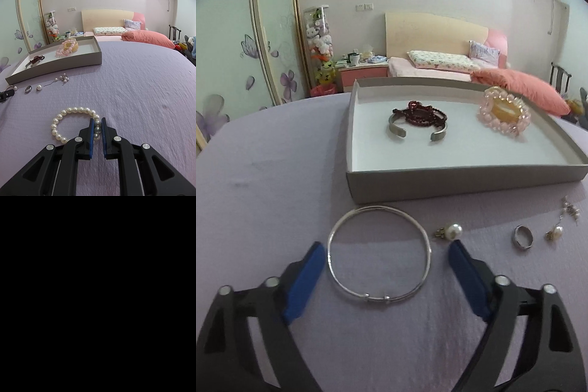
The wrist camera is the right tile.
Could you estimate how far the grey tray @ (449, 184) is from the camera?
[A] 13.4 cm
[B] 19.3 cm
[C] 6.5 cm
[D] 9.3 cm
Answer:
A
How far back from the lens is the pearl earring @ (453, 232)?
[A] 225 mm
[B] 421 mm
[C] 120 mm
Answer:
C
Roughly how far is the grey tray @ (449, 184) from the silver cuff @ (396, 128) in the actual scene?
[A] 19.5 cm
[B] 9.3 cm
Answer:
B
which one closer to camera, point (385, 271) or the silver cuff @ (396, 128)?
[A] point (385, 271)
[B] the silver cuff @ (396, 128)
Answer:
A
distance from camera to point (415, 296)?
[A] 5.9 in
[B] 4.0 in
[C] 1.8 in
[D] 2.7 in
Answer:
B
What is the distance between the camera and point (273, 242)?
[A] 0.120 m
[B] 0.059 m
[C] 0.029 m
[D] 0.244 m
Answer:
A
